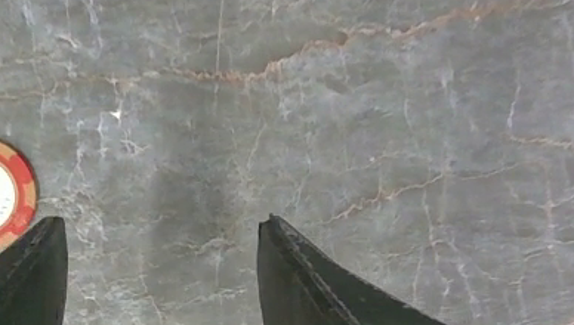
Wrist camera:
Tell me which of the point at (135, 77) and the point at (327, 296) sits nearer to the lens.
point at (327, 296)
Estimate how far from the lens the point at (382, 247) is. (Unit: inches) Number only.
9.5
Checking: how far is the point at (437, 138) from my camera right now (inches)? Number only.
9.5
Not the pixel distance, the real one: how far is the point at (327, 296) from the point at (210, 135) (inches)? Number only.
5.2
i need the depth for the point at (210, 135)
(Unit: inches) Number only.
8.7
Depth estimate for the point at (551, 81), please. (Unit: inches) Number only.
9.9
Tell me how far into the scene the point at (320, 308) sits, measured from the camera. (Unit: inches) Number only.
3.7
